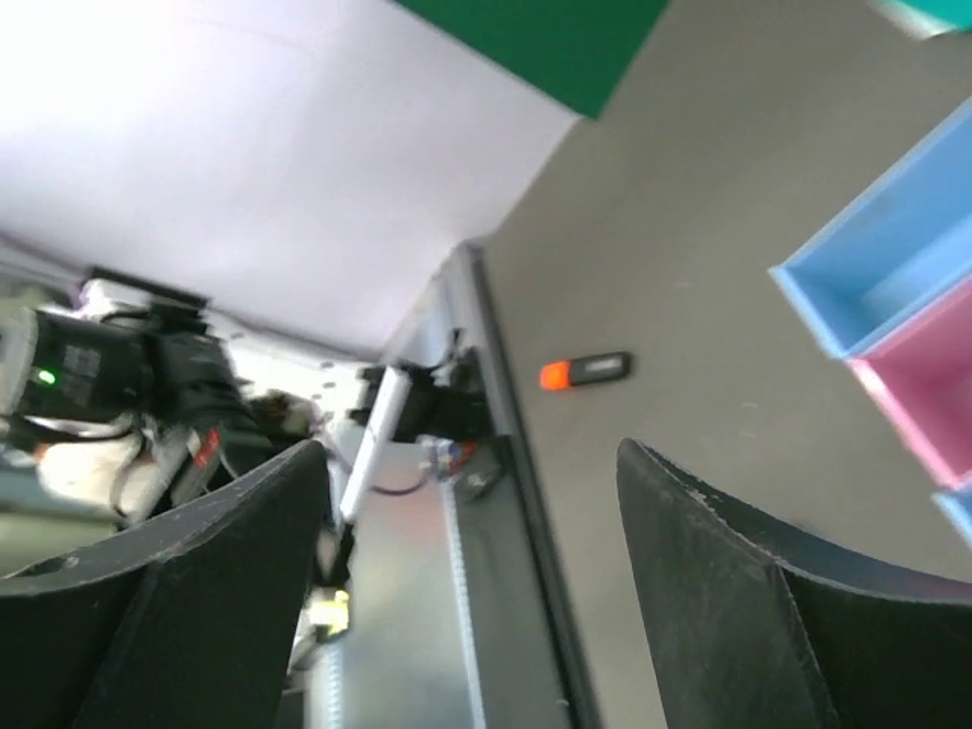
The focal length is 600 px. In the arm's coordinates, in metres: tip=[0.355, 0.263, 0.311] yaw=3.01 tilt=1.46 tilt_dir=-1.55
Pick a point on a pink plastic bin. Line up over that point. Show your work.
Pink plastic bin: pixel (916, 372)
Going straight down, the gripper lands at: (943, 573)
Gap right in the image ≈ 0.029 m (as if seen from straight overhead; perspective puts the point's pixel left of the landing spot)
Gap up in the image ≈ 0.097 m
Image right, in the arm's axes = (cos(yaw), sin(yaw)) = (cos(3.01), sin(3.01)) = (-0.991, 0.131)
Image up, in the arm's axes = (-sin(yaw), cos(yaw)) = (-0.131, -0.991)
Move = gap right * image right + gap up * image up = 0.029 * (-0.991, 0.131) + 0.097 * (-0.131, -0.991) = (-0.041, -0.092) m
Goal = tip + move = (0.355, 0.263) + (-0.041, -0.092) = (0.314, 0.171) m
Distance to move = sqrt((-0.041)^2 + (-0.092)^2) = 0.101 m
Already lined up (within 0.02 m)? 0.101 >= 0.02, so no
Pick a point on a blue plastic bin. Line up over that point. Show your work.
Blue plastic bin: pixel (896, 249)
Going straight down, the gripper lands at: (943, 573)
Gap right in the image ≈ 0.043 m (as if seen from straight overhead; perspective puts the point's pixel left of the landing spot)
Gap up in the image ≈ 0.171 m
Image right, in the arm's axes = (cos(yaw), sin(yaw)) = (cos(3.01), sin(3.01)) = (-0.991, 0.131)
Image up, in the arm's axes = (-sin(yaw), cos(yaw)) = (-0.131, -0.991)
Move = gap right * image right + gap up * image up = 0.043 * (-0.991, 0.131) + 0.171 * (-0.131, -0.991) = (-0.065, -0.164) m
Goal = tip + move = (0.355, 0.263) + (-0.065, -0.164) = (0.290, 0.099) m
Distance to move = sqrt((-0.065)^2 + (-0.164)^2) = 0.176 m
Already lined up (within 0.02 m)? 0.176 >= 0.02, so no
